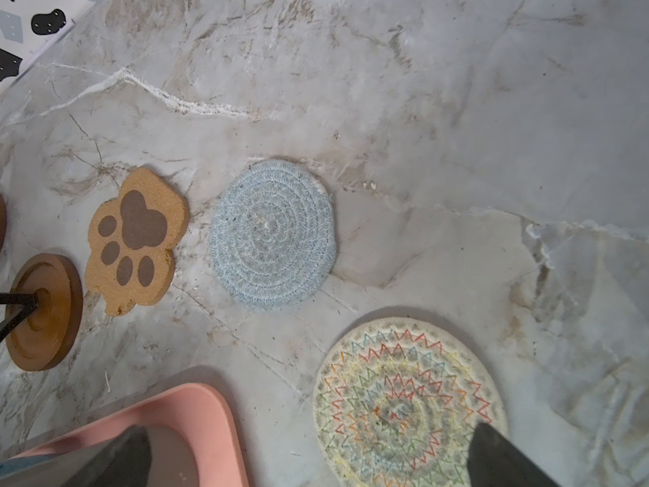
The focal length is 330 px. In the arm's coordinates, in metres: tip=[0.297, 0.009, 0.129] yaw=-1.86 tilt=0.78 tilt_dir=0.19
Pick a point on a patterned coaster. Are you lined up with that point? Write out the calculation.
Patterned coaster: pixel (401, 417)
Going straight down, the gripper lands at: (388, 385)
Gap right in the picture ≈ 0.006 m
Gap up in the picture ≈ -0.016 m
Picture right, in the arm's axes = (cos(yaw), sin(yaw)) = (cos(-1.86), sin(-1.86)) = (-0.285, -0.958)
Picture up, in the arm's axes = (-sin(yaw), cos(yaw)) = (0.958, -0.285)
Move = gap right × picture right + gap up × picture up = 0.006 × (-0.285, -0.958) + (-0.016) × (0.958, -0.285) = (-0.017, -0.001) m
Goal = tip + move = (0.297, 0.009) + (-0.017, -0.001) = (0.280, 0.008) m
Length of the move = √((-0.017)² + (-0.001)²) = 0.017 m
Lined up (within 0.02 m)? 0.017 < 0.02, so yes
